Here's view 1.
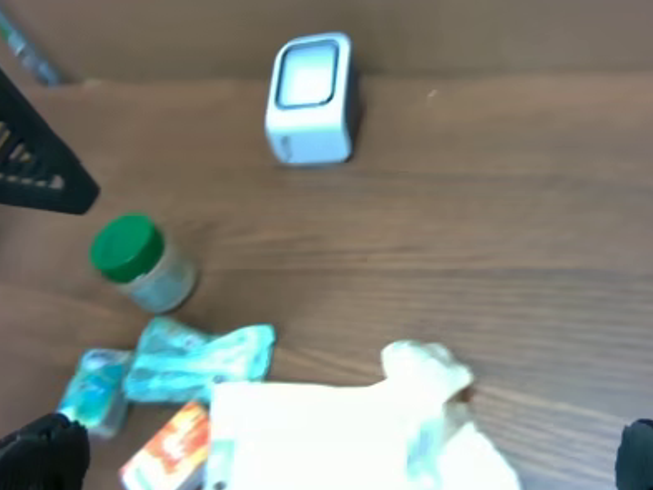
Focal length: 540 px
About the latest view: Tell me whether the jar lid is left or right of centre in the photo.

Left.

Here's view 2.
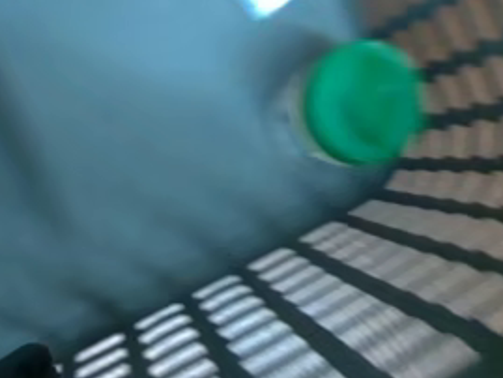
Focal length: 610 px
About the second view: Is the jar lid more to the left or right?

Right.

